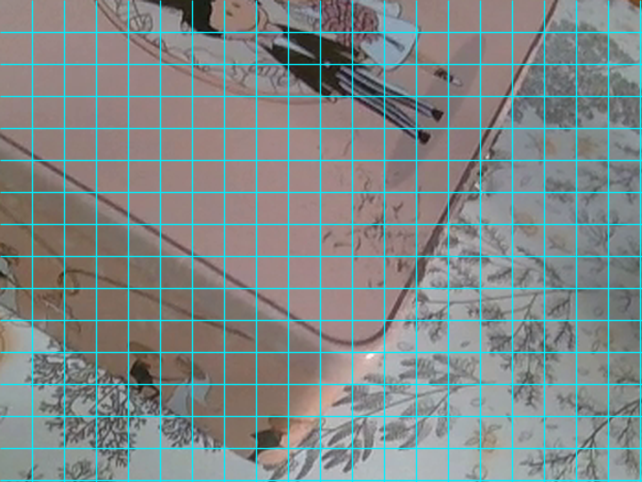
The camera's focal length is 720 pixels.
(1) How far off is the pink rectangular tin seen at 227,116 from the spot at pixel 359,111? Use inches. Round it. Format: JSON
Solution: {"answer_in": 2}
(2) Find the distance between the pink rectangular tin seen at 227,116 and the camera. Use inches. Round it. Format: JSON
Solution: {"answer_in": 9}
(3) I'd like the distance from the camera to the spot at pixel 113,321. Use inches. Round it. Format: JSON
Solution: {"answer_in": 9}
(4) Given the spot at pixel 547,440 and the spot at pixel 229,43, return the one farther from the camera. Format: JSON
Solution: {"answer": "spot at pixel 547,440"}
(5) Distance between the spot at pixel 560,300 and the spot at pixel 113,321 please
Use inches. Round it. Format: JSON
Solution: {"answer_in": 9}
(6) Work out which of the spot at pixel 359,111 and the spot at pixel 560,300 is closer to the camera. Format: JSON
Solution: {"answer": "spot at pixel 359,111"}
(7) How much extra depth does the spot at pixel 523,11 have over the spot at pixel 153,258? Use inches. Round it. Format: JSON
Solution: {"answer_in": 5}
